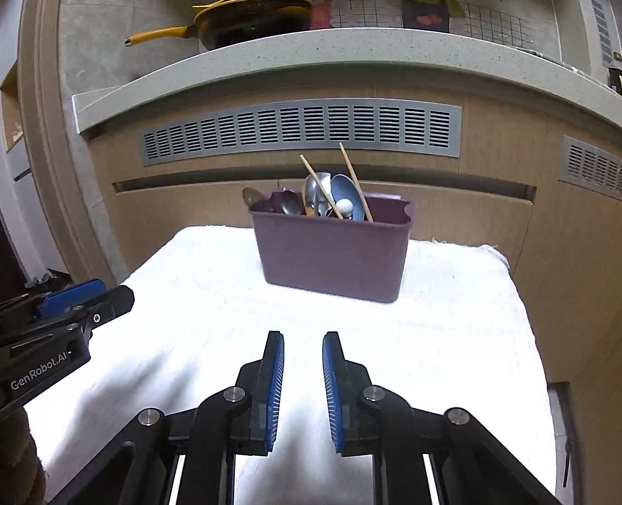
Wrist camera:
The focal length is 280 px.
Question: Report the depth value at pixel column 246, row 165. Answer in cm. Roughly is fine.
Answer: 46 centimetres.

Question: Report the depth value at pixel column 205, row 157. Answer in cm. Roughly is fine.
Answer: 47 centimetres.

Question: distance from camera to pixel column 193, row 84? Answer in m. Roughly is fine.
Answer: 0.38 metres.

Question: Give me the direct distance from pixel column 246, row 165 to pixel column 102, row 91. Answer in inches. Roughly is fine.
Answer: 20 inches.

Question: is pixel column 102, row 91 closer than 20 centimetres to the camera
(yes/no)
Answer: No.

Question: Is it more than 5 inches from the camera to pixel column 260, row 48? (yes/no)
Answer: Yes.

